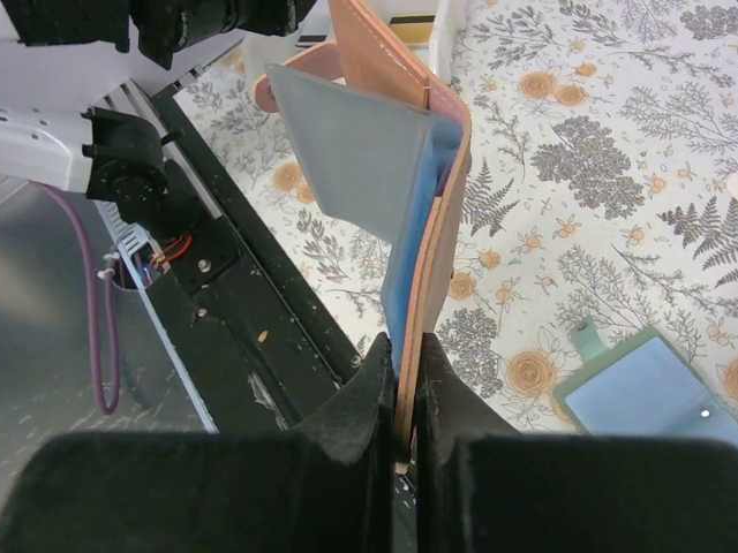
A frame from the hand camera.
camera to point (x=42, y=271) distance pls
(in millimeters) Roughly 660 mm
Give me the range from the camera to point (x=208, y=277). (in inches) Roughly 22.2 in
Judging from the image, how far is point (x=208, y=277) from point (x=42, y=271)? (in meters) Roughly 0.254 m
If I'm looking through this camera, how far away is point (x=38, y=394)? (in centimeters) Roughly 57.7 cm
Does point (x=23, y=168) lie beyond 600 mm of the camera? No
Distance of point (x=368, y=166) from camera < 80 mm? No
